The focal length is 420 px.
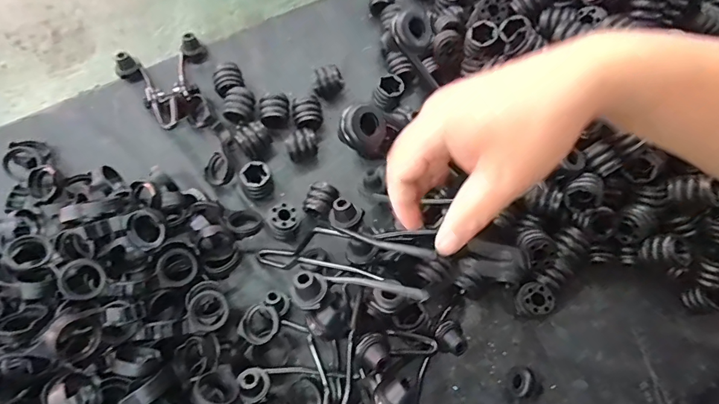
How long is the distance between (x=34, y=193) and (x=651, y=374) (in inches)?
28.91

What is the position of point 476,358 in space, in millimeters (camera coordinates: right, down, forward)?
(131, 175, 474)

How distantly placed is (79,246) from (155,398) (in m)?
0.196

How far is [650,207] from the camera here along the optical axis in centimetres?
48.4

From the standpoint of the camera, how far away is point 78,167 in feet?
1.737

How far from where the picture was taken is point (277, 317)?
17.29 inches

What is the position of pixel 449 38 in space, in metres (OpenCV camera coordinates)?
(0.113, -0.206, 0.534)

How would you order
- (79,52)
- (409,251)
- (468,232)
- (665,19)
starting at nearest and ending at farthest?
1. (468,232)
2. (409,251)
3. (665,19)
4. (79,52)

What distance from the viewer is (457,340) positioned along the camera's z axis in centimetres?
41.5

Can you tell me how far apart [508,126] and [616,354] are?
39.4 centimetres

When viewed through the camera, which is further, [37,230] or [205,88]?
[205,88]

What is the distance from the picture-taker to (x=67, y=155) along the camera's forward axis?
21.16 inches

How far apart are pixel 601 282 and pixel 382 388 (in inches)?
12.62

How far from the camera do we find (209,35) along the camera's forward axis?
0.628 meters

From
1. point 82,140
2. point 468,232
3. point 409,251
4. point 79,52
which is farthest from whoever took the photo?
point 79,52

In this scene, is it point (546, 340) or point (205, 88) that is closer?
point (546, 340)

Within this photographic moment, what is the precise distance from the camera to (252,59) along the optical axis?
1.966 ft

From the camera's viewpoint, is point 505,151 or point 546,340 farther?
point 546,340

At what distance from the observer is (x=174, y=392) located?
1.325 feet

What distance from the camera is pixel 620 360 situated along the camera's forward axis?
18.92 inches

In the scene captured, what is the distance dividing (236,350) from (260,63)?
384 millimetres

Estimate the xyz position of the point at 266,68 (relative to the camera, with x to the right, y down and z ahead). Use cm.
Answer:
(-13.2, -18.9, 59.8)

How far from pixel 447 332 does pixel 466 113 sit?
25.9 centimetres
